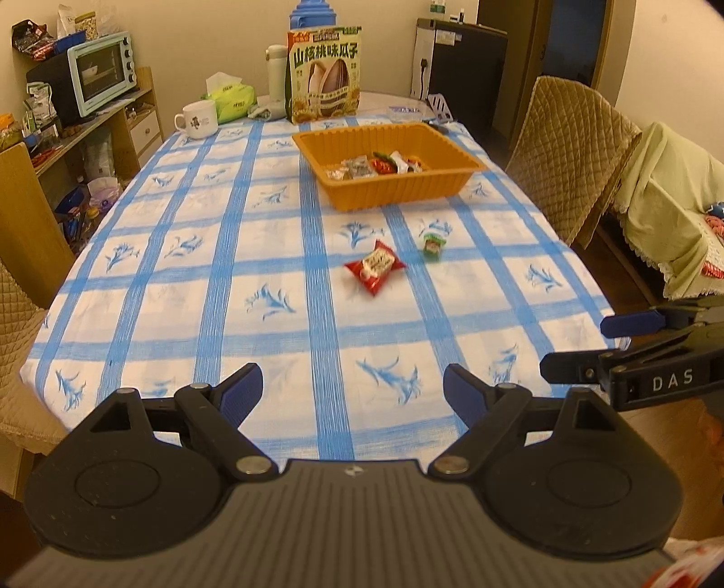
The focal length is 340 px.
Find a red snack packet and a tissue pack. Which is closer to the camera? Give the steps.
Red snack packet: pixel (375, 265), depth ≈ 37.8 cm
Tissue pack: pixel (230, 96), depth ≈ 76.5 cm
Depths: 37.8 < 76.5
Answer: red snack packet
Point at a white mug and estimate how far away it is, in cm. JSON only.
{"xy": [200, 118], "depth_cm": 67.4}
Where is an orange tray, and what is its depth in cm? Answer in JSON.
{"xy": [344, 199], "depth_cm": 46.5}
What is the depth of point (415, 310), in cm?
36.7
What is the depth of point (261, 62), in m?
1.214
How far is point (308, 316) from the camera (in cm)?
35.4
